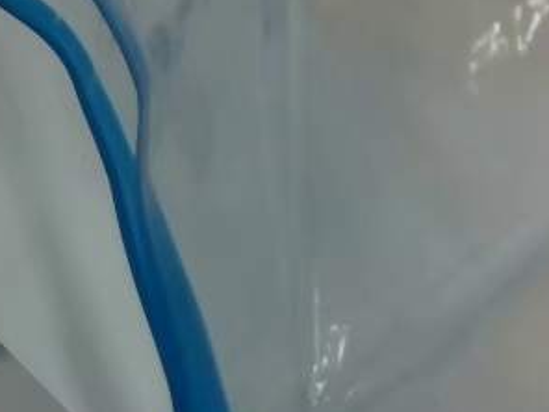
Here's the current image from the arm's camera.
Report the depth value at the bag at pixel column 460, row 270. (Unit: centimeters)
31.2 centimeters
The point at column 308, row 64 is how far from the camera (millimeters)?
356 millimeters
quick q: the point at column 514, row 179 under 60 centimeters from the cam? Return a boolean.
true
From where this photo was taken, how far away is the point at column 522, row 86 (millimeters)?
288 millimeters
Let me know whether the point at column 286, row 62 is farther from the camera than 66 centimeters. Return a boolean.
false
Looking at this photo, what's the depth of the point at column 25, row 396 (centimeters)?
129.4 centimeters
